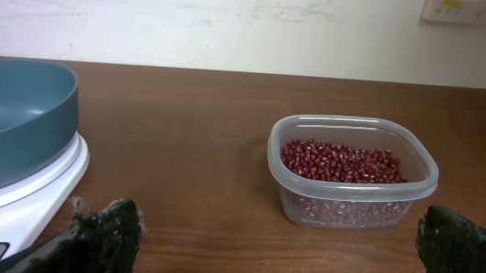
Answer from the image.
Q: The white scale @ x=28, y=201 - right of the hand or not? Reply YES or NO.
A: NO
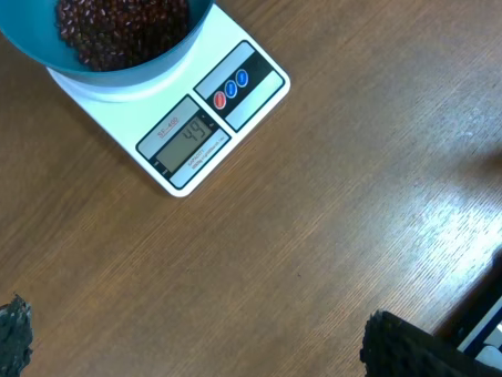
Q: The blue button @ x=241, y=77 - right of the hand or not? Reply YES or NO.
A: YES
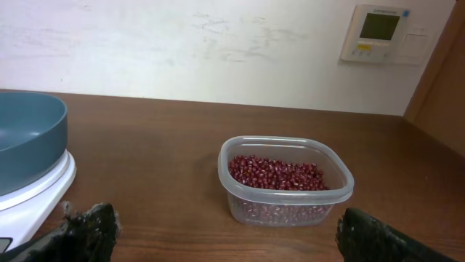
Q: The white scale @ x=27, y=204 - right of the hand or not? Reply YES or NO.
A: NO
